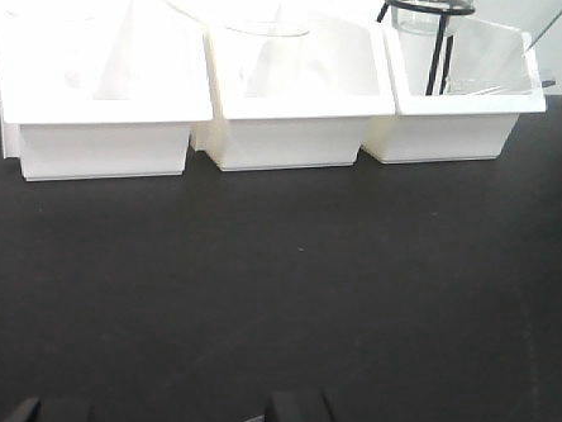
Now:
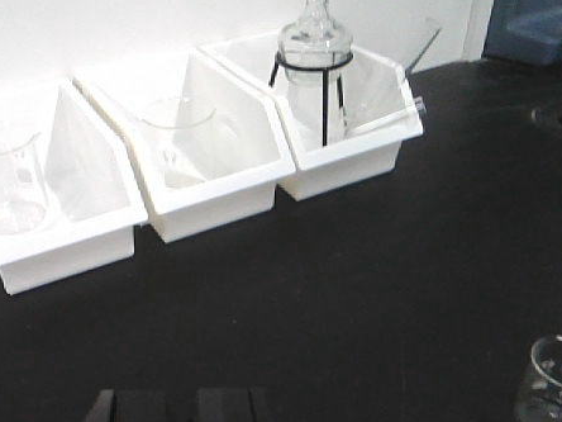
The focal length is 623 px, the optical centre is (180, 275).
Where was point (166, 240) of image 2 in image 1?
[223, 168]
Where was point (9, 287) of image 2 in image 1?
[27, 169]
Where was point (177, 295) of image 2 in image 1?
[231, 216]
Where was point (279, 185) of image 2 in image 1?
[363, 143]
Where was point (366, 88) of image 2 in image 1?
[480, 60]
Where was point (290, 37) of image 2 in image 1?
out of view
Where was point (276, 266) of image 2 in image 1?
[356, 211]
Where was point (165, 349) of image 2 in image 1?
[208, 259]
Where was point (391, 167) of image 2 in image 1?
[497, 154]
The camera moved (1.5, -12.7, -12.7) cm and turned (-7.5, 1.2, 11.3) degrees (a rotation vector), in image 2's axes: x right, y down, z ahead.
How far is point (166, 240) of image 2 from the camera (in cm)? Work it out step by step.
Same point in image 1: (223, 168)
Lens distortion: small
Corrected for the turn = (223, 168) rotated by (7.5, -1.2, -11.3) degrees = (180, 77)
Shift in y = 77 - 240 = -163 px
Pixels from centre = 77 - 275 = -198 px
Depth = (focal length * move down - pixels from centre * move ahead) / shift = (623 * (-12.7) - (-198) * (-12.7)) / (-163) = (-7912.1 - 2514.6) / (-163) = -10426.7 / (-163) = 64.0 cm
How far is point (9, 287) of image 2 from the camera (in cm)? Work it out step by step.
Same point in image 1: (27, 169)
Lens distortion: small
Corrected for the turn = (27, 169) rotated by (7.5, -1.2, -11.3) degrees = (-18, 117)
Shift in y = 117 - 287 = -170 px
Pixels from centre = 117 - 275 = -158 px
Depth = (focal length * move down - pixels from centre * move ahead) / shift = (623 * (-12.7) - (-158) * (-12.7)) / (-170) = (-7912.1 - 2006.6) / (-170) = -9918.7 / (-170) = 58.3 cm
